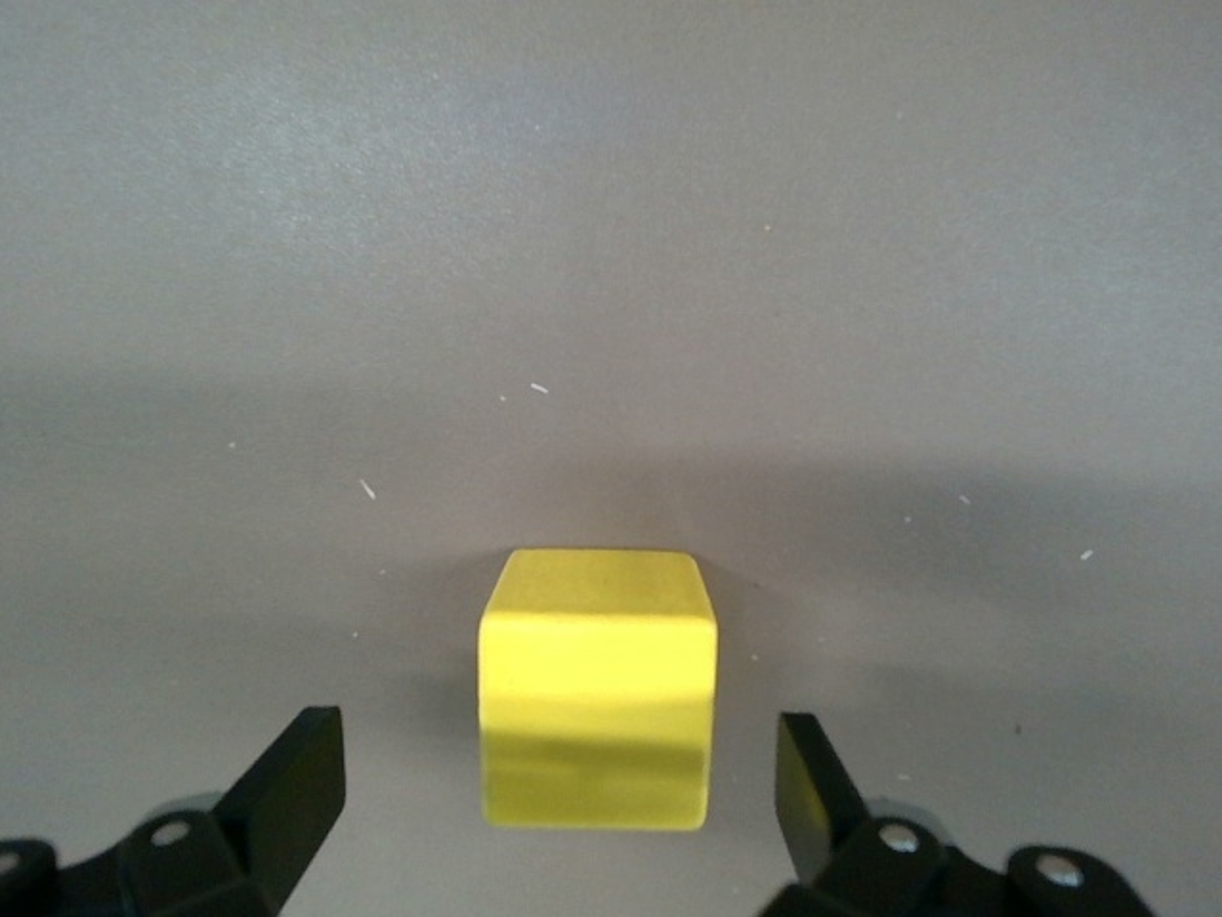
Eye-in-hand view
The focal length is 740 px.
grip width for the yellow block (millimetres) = 49
